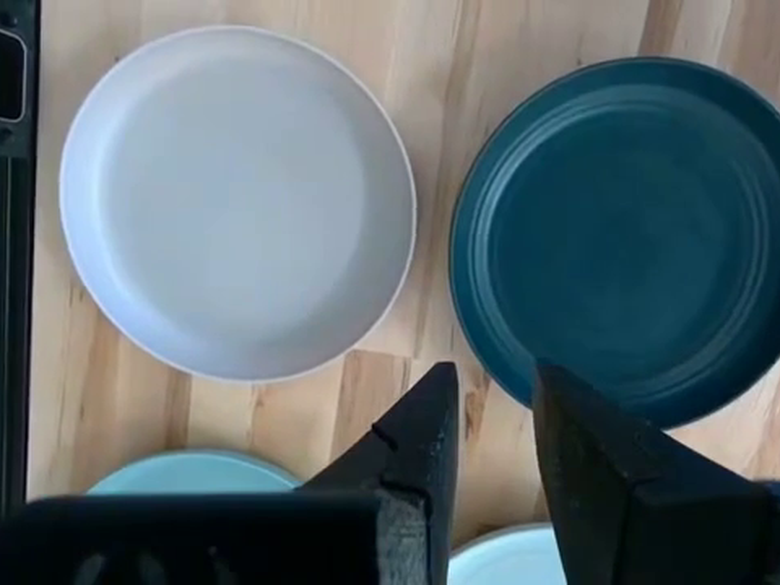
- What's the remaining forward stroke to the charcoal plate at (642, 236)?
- 7.7 inches.
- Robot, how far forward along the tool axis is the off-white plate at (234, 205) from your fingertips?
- 7.7 inches.
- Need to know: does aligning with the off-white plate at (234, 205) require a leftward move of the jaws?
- Yes.
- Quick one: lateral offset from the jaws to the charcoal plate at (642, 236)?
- Right by 3.9 inches.
